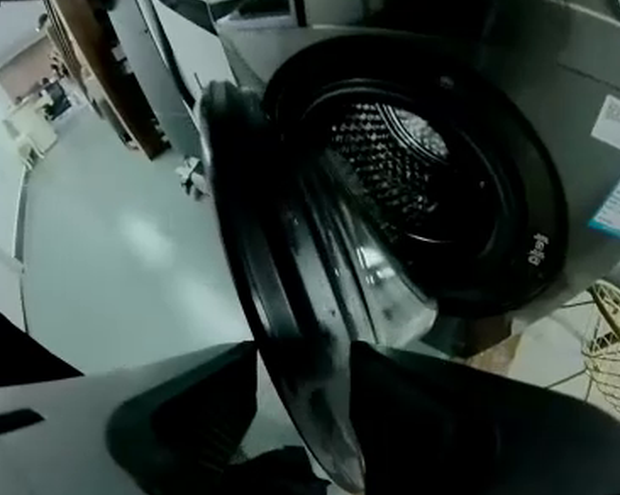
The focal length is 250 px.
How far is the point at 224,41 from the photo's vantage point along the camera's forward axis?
0.312 metres

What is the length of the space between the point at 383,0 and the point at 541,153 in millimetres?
178

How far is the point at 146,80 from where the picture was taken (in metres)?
0.686

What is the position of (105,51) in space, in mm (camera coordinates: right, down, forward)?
(-1079, -1001, 897)

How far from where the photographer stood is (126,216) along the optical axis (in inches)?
47.65

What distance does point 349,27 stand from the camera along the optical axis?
0.181m

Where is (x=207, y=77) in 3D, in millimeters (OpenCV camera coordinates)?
(-273, -446, 564)

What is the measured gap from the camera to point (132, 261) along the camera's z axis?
104.1 cm

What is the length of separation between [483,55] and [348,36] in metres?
0.119

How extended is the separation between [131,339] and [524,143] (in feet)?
3.958

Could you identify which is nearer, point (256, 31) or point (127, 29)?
point (256, 31)

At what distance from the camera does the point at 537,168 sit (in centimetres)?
17.2

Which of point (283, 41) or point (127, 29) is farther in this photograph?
point (127, 29)

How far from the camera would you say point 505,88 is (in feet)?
0.473

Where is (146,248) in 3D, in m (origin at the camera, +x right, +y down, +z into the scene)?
(-0.756, 0.015, 1.071)

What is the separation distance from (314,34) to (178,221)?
1112mm

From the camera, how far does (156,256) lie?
1039 millimetres

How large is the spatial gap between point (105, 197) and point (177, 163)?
1.723ft

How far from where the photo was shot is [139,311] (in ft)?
3.014

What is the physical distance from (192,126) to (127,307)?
0.774 m
